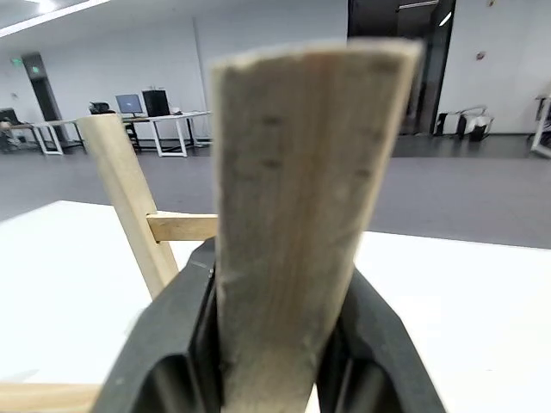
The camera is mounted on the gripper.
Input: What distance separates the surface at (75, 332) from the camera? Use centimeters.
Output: 30.8 cm
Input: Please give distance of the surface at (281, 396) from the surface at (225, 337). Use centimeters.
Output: 2.3 cm
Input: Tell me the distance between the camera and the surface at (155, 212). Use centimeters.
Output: 21.2 cm
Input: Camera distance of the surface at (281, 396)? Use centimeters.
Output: 6.8 cm
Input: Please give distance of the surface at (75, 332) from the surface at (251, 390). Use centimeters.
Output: 34.4 cm
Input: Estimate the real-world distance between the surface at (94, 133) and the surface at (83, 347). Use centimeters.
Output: 25.0 cm
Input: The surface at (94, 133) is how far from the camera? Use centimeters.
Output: 16.8 cm
